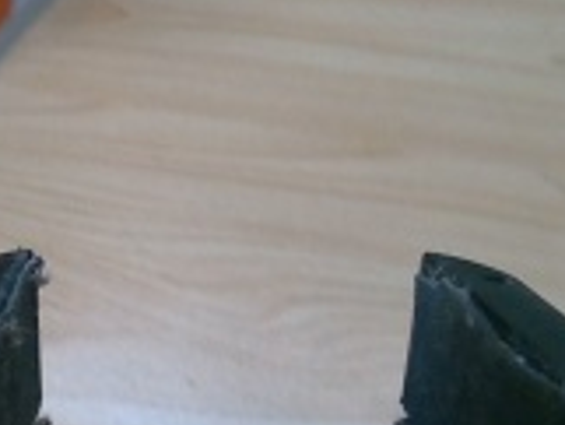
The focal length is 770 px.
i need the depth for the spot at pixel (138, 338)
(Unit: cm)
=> 21.5
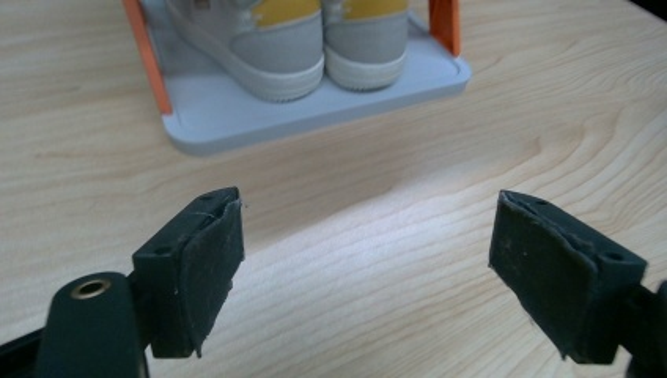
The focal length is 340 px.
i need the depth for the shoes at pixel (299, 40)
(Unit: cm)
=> 20.9
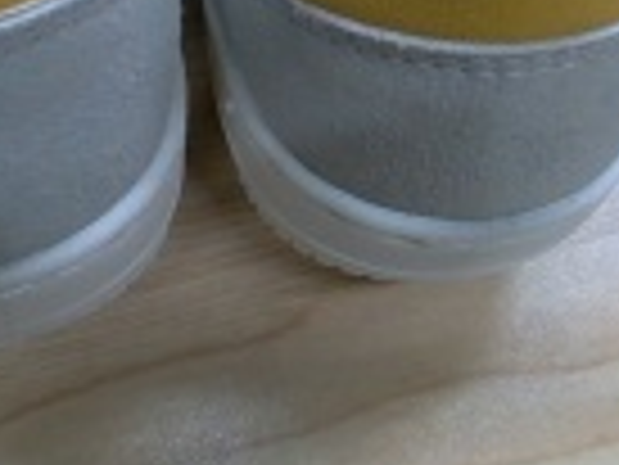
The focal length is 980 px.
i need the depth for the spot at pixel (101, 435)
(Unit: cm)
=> 14.2
